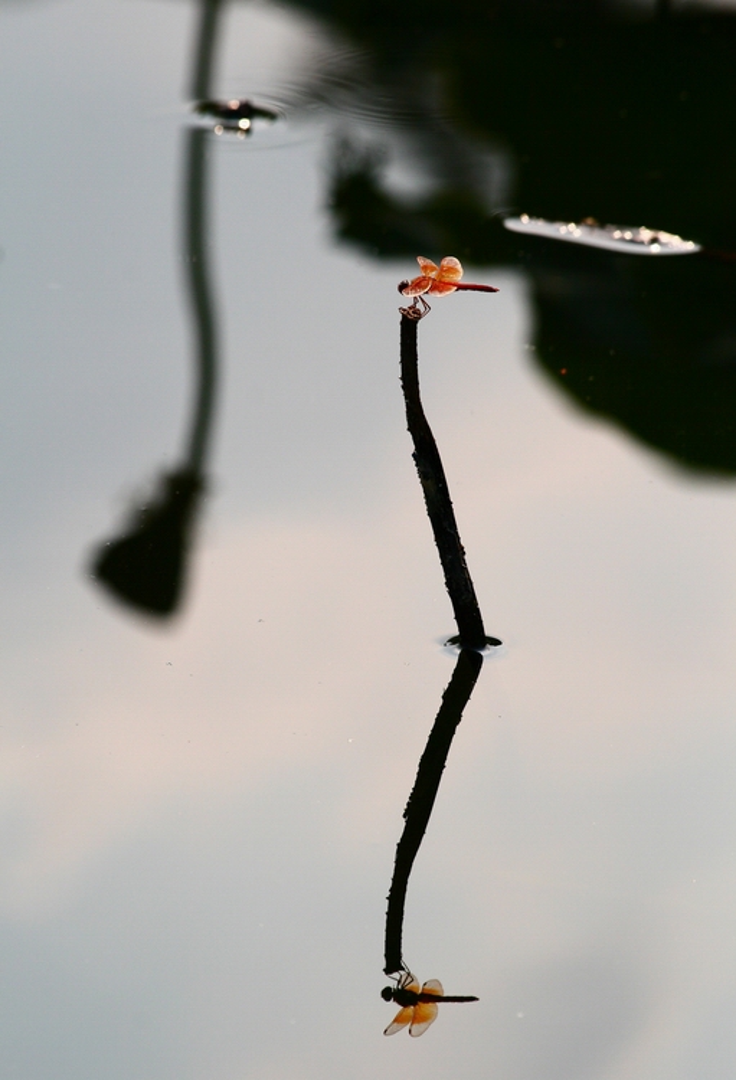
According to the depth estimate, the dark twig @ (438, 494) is 0.70 m from the camera.
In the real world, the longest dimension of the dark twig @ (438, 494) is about 0.12 m.
